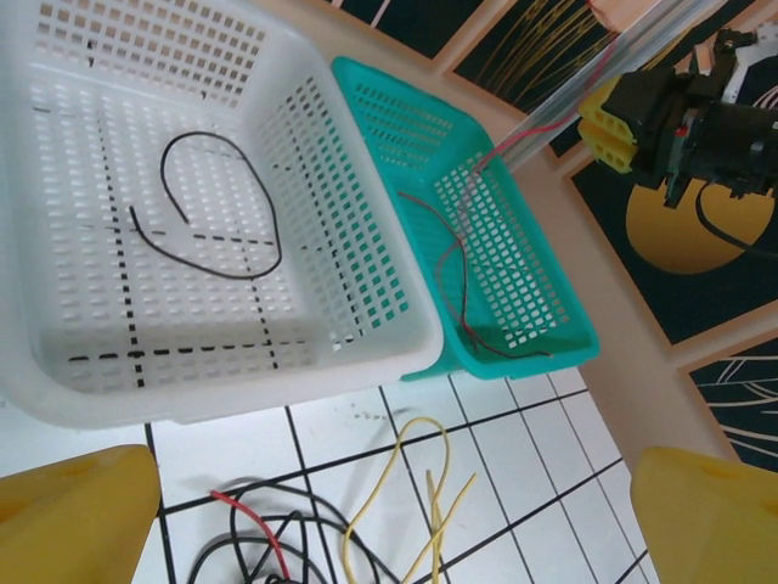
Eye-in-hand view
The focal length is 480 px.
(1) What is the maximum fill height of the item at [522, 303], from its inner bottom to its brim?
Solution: 10.1 centimeters
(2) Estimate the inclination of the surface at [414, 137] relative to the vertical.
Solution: 7°
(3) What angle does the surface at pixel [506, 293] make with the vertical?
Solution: 13°
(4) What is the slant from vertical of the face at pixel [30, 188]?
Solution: 69°
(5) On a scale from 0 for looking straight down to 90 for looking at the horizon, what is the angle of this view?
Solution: 53°
